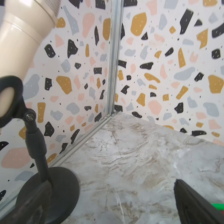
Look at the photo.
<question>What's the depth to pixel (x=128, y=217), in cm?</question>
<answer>Around 23.0cm.</answer>
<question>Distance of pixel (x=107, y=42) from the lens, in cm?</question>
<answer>About 49.4cm from the camera.</answer>
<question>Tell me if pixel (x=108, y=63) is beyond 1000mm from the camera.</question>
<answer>No.</answer>
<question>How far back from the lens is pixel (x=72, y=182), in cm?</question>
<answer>Close to 26.5cm.</answer>
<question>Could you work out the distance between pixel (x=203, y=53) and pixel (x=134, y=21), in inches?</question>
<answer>Straight line: 10.1in.</answer>
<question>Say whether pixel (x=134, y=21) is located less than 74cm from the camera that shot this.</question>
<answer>Yes.</answer>
